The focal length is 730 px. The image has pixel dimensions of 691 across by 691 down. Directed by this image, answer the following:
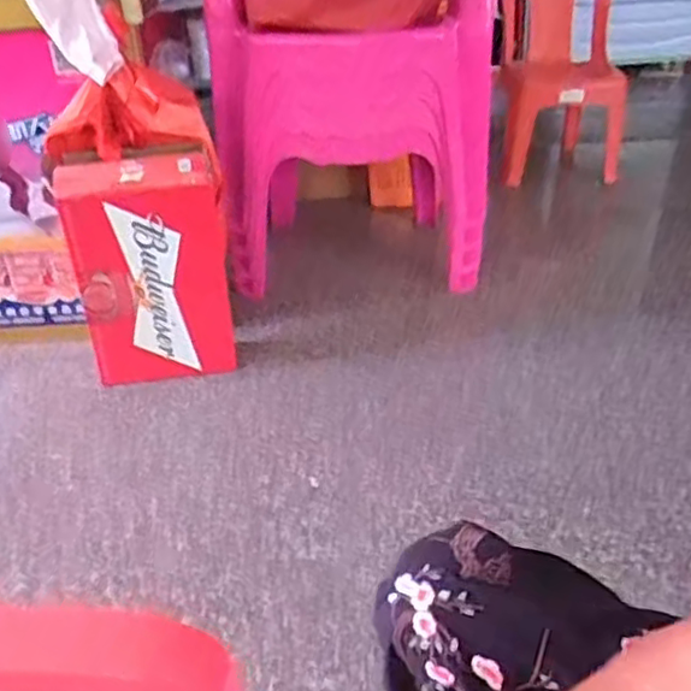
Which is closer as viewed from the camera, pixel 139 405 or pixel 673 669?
pixel 673 669

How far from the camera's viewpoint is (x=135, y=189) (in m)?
1.271

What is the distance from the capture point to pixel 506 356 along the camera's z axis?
5.093 feet

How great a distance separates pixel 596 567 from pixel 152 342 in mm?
893

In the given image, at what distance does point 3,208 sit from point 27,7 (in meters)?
0.431

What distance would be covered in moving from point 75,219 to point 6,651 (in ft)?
3.504

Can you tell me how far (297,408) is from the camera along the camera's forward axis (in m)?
1.396

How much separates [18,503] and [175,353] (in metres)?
0.412

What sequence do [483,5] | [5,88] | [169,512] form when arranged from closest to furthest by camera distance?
[169,512] < [5,88] < [483,5]

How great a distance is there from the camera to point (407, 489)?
1.230 metres

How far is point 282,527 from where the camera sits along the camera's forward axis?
114.6cm

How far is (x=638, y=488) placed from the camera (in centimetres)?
124.8

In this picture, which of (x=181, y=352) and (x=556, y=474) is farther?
(x=181, y=352)

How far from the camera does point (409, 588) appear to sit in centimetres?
45.9

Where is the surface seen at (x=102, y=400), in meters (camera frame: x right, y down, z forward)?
(-0.477, 0.107, 1.439)

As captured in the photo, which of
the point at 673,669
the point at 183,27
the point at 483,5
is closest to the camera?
the point at 673,669

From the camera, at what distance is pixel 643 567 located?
1103 millimetres

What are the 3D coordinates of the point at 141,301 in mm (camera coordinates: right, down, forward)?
(-390, -84, 1393)

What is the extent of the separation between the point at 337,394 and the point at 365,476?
22.2 cm

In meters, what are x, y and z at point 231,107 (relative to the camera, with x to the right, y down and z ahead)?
(-0.231, -0.483, 1.468)

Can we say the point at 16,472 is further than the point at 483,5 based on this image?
No

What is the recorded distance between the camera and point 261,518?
1.164m

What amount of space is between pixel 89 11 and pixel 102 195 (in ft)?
1.025
